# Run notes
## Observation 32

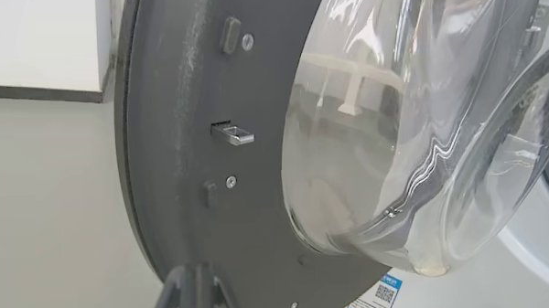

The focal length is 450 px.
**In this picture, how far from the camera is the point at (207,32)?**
Roughly 195 mm.

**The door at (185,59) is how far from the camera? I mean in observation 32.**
Roughly 196 mm from the viewpoint.

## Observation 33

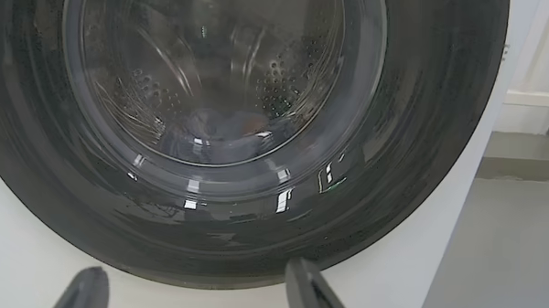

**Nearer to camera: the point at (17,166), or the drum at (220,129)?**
The point at (17,166) is closer.

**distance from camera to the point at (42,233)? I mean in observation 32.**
Roughly 808 mm from the viewpoint.

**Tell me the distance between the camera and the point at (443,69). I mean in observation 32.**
Maybe 261 mm.

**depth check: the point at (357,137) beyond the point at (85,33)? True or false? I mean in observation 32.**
false

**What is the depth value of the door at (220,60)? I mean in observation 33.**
Somewhere near 445 mm.

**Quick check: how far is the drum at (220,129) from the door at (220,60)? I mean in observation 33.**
69 mm or so.

